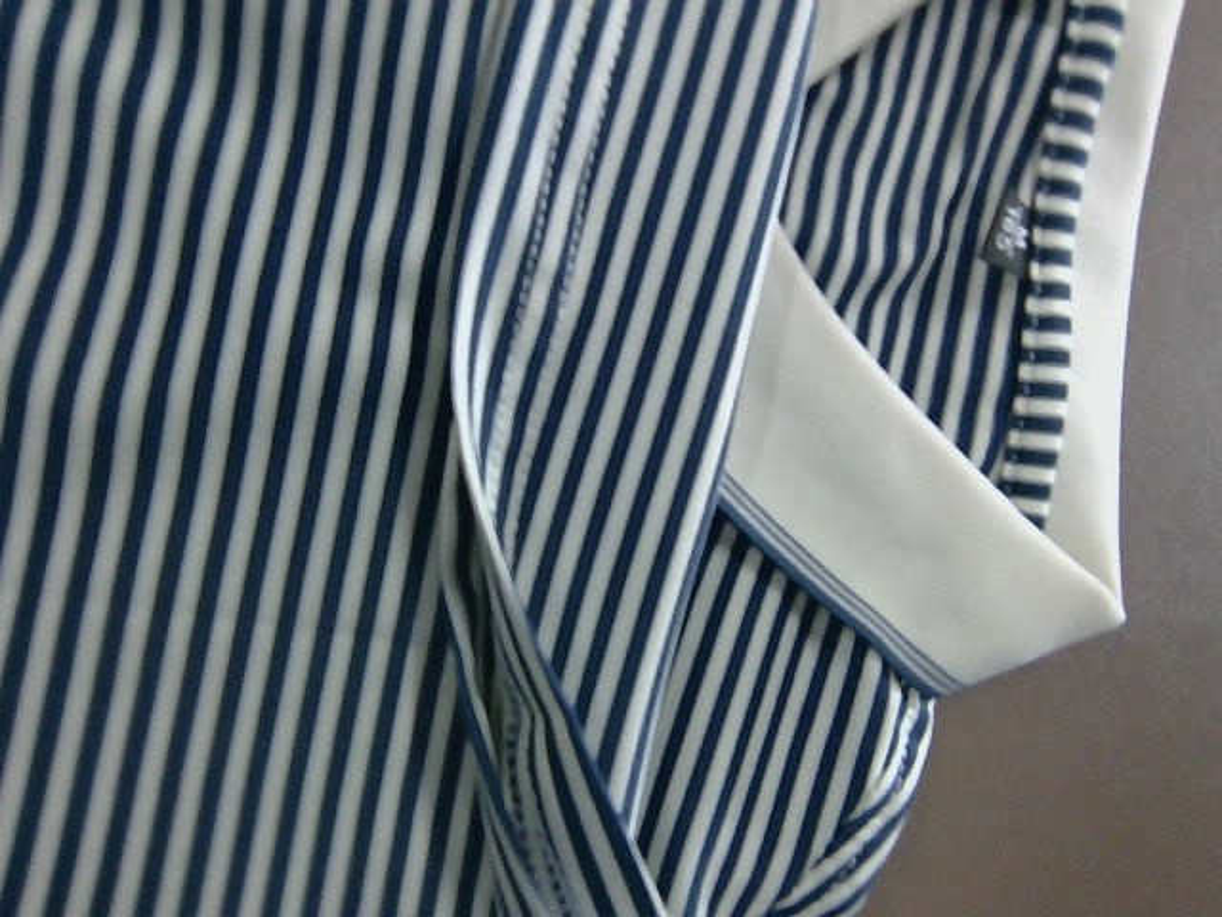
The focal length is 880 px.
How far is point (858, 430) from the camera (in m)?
0.17
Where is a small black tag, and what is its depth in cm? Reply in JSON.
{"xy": [1007, 239], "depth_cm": 17.5}
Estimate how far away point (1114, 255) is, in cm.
18.4
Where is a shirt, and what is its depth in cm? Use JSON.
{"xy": [541, 434], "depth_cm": 15.2}
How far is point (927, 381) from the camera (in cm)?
17.9
